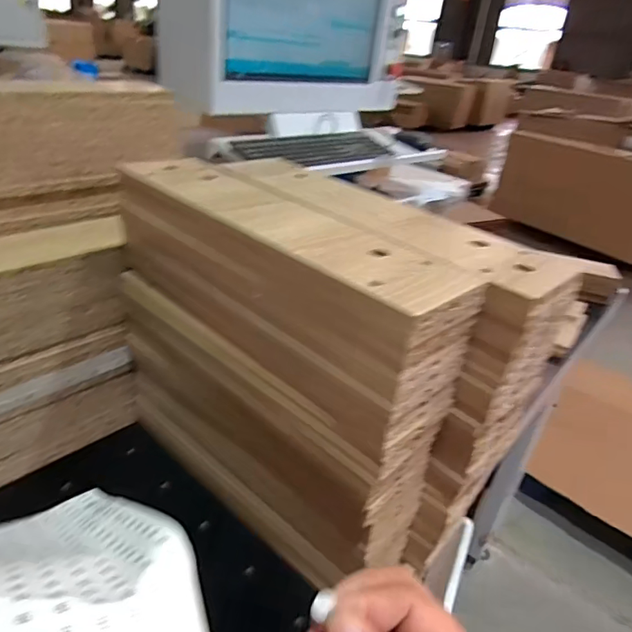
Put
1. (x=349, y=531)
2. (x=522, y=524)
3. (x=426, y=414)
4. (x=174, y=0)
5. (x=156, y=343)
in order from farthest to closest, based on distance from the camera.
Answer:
(x=522, y=524)
(x=174, y=0)
(x=156, y=343)
(x=349, y=531)
(x=426, y=414)

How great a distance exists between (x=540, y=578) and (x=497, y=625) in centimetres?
21.3

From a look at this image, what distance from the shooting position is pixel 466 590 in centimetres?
148.4

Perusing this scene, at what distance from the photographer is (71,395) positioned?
1.936ft

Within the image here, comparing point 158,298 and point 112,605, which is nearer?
point 112,605

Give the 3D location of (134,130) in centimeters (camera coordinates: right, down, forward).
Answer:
(-23.7, -24.2, 63.8)

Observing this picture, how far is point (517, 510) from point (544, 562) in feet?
0.550

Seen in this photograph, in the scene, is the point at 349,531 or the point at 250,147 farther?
the point at 250,147

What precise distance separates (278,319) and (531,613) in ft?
5.250

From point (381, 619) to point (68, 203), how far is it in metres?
0.581

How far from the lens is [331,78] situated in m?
1.241

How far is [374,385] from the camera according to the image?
329mm

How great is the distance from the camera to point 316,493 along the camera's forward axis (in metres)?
0.431

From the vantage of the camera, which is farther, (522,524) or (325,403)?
(522,524)

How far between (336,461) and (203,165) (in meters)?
0.348

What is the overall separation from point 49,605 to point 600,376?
8.069ft

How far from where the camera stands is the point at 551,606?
4.947ft

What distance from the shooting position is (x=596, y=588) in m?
1.507

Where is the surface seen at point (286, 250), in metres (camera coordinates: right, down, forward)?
(-0.021, -0.047, 0.353)

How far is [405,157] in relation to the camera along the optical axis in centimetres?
123.7

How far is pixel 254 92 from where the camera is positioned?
1.091 m

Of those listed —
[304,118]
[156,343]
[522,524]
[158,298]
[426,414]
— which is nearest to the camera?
[426,414]

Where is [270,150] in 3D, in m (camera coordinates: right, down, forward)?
(-0.096, -0.349, 1.033)
